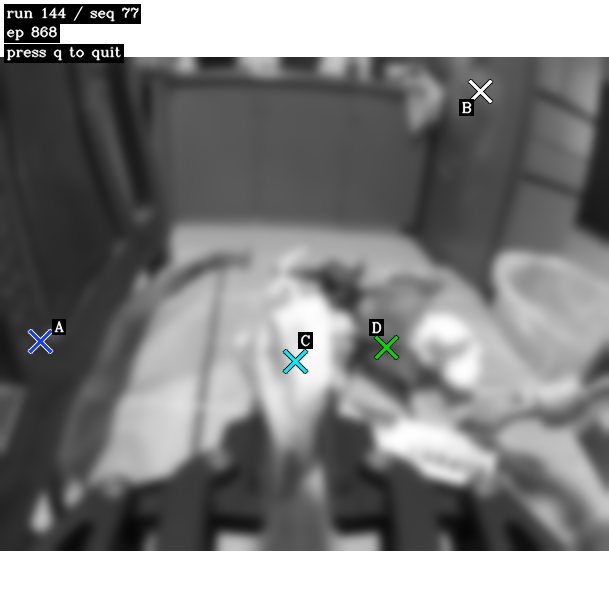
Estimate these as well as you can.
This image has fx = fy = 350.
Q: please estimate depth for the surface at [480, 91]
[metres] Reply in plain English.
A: Around 1.068 m.
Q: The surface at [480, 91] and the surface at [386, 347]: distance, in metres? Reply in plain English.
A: Around 1.354 m.
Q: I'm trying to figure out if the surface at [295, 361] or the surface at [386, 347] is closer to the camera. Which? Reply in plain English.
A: Pretty sure it's the surface at [295, 361].
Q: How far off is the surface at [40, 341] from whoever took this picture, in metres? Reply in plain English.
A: It's about 0.148 m away.
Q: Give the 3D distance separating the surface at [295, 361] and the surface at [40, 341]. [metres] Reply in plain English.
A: Around 0.149 m, point to point.
